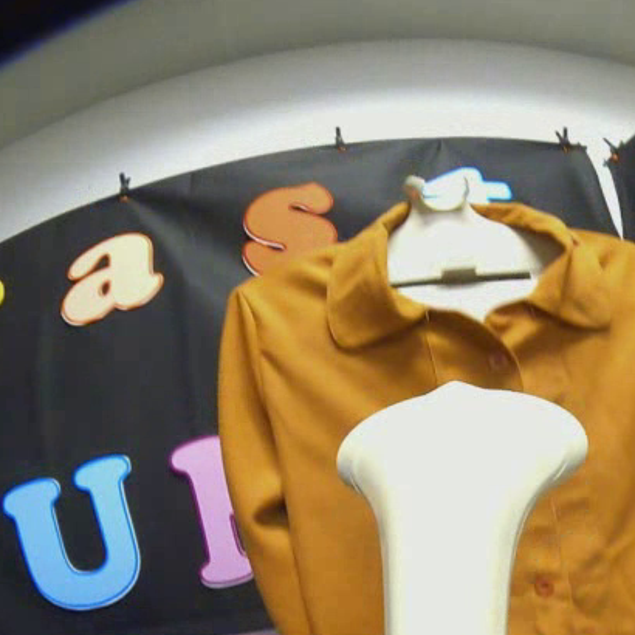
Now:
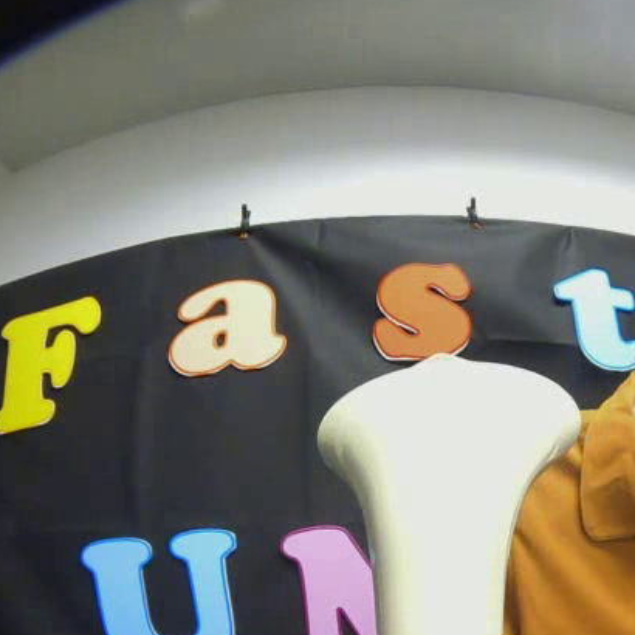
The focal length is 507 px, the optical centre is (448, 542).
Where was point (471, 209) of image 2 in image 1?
[337, 138]
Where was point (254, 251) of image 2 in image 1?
[133, 209]
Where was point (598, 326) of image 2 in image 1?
hidden
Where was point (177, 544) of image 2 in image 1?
[80, 477]
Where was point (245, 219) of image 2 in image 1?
[124, 185]
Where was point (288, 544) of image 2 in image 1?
[176, 459]
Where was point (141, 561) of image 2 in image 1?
[52, 499]
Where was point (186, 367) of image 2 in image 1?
[77, 318]
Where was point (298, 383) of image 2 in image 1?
[174, 310]
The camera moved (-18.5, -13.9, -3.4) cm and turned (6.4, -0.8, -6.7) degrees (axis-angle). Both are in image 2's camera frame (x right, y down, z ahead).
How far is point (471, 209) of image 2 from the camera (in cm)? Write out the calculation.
Match in image 1: (337, 138)
Lens distortion: too large to triangulate
Estimated depth ~ 96.6 cm
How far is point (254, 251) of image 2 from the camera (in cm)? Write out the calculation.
Match in image 1: (133, 209)
Lens distortion: too large to triangulate
Estimated depth ~ 85.1 cm
